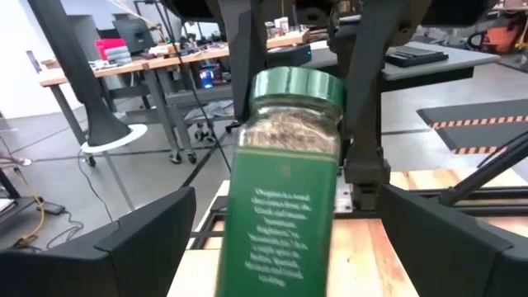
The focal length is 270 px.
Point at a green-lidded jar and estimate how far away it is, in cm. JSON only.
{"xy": [275, 246], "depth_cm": 9.2}
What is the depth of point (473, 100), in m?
2.791
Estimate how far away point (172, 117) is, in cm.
259.8
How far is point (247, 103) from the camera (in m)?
0.126
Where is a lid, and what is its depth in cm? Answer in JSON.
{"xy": [281, 81], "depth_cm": 10.9}
